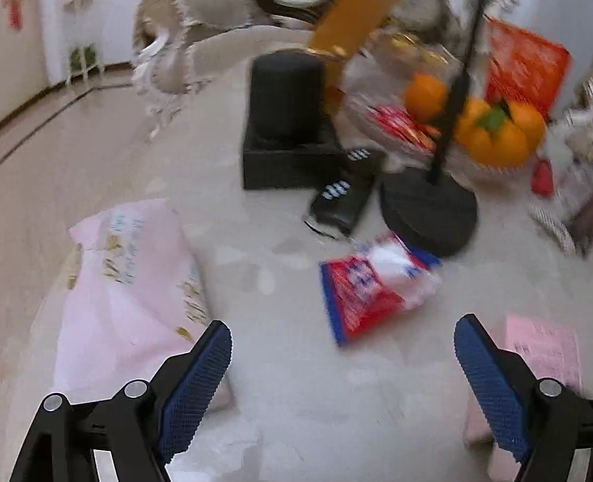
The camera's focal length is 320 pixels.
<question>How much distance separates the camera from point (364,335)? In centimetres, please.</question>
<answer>20.9 cm.</answer>
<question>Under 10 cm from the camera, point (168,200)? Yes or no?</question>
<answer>No.</answer>
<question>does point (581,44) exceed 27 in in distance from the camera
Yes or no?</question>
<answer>Yes.</answer>
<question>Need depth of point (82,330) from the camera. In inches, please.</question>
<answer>Somewhere near 4.9 in.</answer>
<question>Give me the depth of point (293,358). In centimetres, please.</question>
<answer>About 19.7 cm.</answer>
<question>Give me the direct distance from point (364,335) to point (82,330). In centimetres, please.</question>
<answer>It comes to 17.2 cm.</answer>
